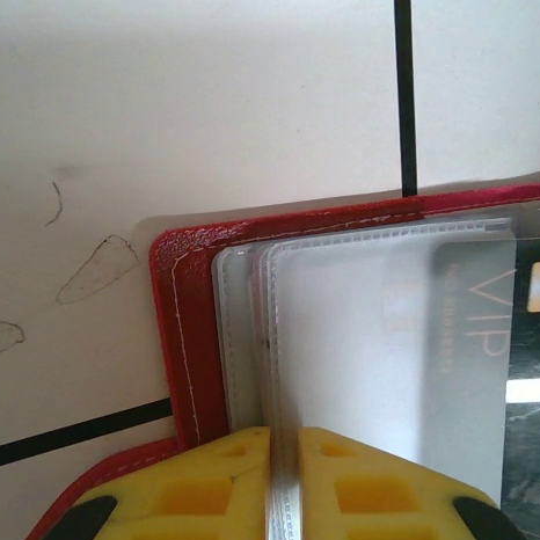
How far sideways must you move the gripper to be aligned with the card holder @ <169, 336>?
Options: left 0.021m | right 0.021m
left 0.021m
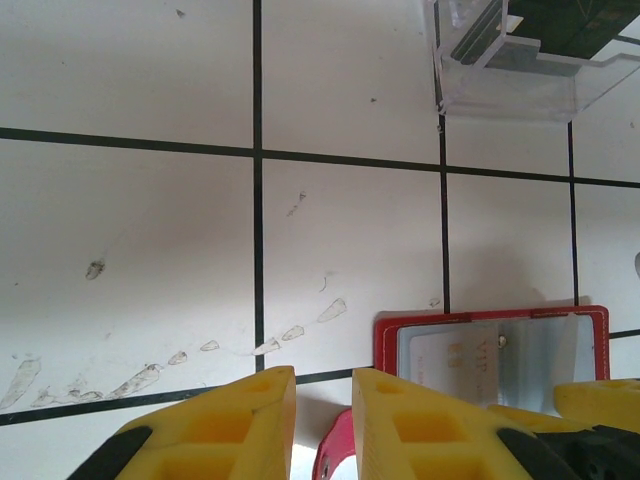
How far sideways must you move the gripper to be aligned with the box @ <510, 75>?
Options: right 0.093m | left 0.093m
right 0.093m
